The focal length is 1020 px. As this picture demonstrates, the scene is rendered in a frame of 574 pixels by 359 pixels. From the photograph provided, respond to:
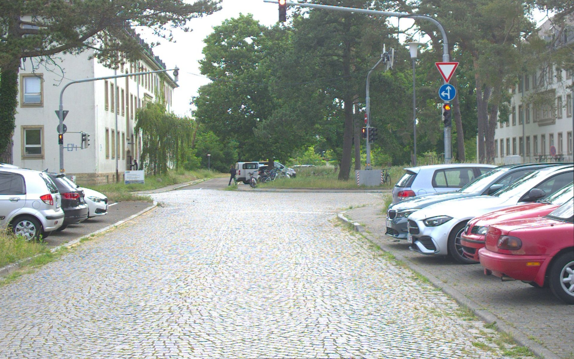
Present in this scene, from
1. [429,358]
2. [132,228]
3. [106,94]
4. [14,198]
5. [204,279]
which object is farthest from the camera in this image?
[106,94]

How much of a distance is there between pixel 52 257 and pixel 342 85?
49.2 metres

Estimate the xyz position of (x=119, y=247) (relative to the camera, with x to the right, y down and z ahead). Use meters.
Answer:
(-3.11, 1.34, 19.17)

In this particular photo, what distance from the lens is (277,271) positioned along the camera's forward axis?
47.1 feet

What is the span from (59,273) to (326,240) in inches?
268

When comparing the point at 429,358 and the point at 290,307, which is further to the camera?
the point at 290,307

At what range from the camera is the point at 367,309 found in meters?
10.9

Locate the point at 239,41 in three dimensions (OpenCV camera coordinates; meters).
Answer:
(-3.43, -10.07, 77.16)

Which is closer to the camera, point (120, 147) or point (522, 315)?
point (522, 315)

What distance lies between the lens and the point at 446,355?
8380 mm

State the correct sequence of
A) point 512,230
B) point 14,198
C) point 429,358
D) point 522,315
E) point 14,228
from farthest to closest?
point 14,198, point 14,228, point 512,230, point 522,315, point 429,358

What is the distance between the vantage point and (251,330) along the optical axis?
939cm

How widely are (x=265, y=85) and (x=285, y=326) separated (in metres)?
65.6

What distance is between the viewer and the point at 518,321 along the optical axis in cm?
1019

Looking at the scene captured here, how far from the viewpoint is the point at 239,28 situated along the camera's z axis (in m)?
78.4

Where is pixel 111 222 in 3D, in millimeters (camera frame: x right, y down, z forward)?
(-4772, 1267, 28123)

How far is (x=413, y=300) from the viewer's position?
1180 centimetres

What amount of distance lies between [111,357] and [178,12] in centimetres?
3326

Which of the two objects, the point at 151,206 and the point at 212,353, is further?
the point at 151,206

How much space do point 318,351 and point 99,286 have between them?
5.09 meters

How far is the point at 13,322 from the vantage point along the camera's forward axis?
33.7 feet

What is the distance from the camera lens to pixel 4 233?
17.6 metres

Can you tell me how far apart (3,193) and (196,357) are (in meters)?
12.8
